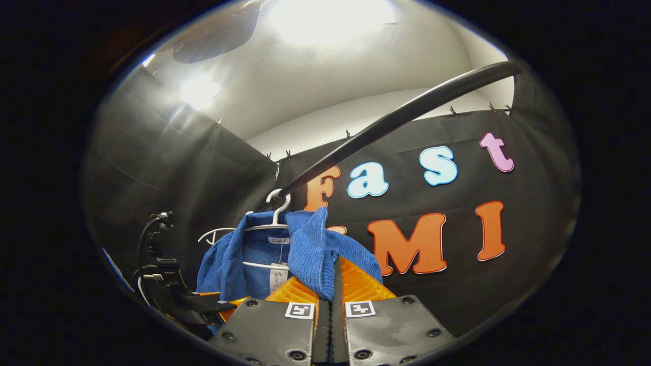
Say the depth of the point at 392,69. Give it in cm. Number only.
127.1
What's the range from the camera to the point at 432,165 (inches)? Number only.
29.8
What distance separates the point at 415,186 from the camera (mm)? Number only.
766
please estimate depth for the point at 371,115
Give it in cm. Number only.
148.4
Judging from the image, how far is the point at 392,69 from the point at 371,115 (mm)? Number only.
773
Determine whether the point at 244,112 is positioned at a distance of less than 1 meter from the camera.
nope
